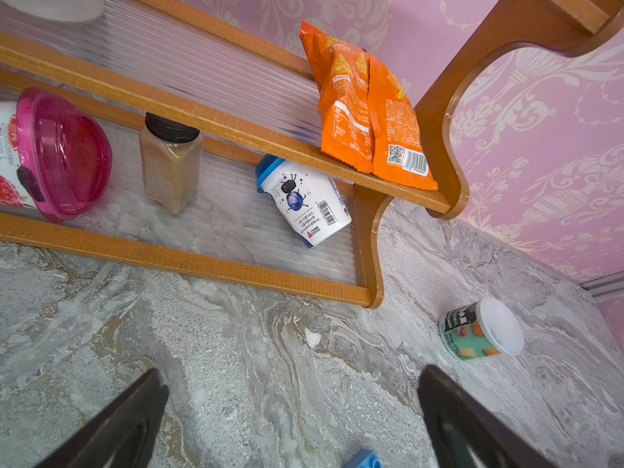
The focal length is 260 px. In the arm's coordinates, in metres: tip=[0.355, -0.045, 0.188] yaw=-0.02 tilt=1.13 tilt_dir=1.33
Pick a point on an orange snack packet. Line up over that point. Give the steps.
Orange snack packet: pixel (339, 62)
Spot straight below the gripper: (206, 406)
Error right in the picture ≈ 0.033 m
Error up in the picture ≈ 0.213 m
Picture right, in the arm's axes = (cos(yaw), sin(yaw)) = (cos(-0.02), sin(-0.02)) = (1.000, -0.020)
Picture up, in the arm's axes = (-sin(yaw), cos(yaw)) = (0.020, 1.000)
Move = error right · picture right + error up · picture up = 0.033 · (1.000, -0.020) + 0.213 · (0.020, 1.000) = (0.037, 0.212) m
Target = tip + move = (0.355, -0.045) + (0.037, 0.212) = (0.392, 0.167) m
Length of the move = √(0.037² + 0.212²) = 0.215 m
Lined up already (within 0.02 m)? 0.215 ≥ 0.02, so no
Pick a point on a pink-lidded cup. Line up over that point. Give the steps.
Pink-lidded cup: pixel (24, 153)
Spot straight below the gripper: (206, 406)
Error right in the picture ≈ -0.167 m
Error up in the picture ≈ 0.138 m
Picture right, in the arm's axes = (cos(yaw), sin(yaw)) = (cos(-0.02), sin(-0.02)) = (1.000, -0.020)
Picture up, in the arm's axes = (-sin(yaw), cos(yaw)) = (0.020, 1.000)
Move = error right · picture right + error up · picture up = -0.167 · (1.000, -0.020) + 0.138 · (0.020, 1.000) = (-0.164, 0.141) m
Target = tip + move = (0.355, -0.045) + (-0.164, 0.141) = (0.191, 0.096) m
Length of the move = √((-0.164)² + 0.141²) = 0.216 m
Lined up already (within 0.02 m)? 0.216 ≥ 0.02, so no
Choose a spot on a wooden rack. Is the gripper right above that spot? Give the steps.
Wooden rack: pixel (575, 33)
Spot straight below the gripper: (206, 406)
Error right in the picture ≈ 0.159 m
Error up in the picture ≈ 0.188 m
Picture right, in the arm's axes = (cos(yaw), sin(yaw)) = (cos(-0.02), sin(-0.02)) = (1.000, -0.020)
Picture up, in the arm's axes = (-sin(yaw), cos(yaw)) = (0.020, 1.000)
Move = error right · picture right + error up · picture up = 0.159 · (1.000, -0.020) + 0.188 · (0.020, 1.000) = (0.163, 0.185) m
Target = tip + move = (0.355, -0.045) + (0.163, 0.185) = (0.518, 0.140) m
Length of the move = √(0.163² + 0.185²) = 0.247 m
Lined up (within 0.02 m)? 0.247 ≥ 0.02, so no
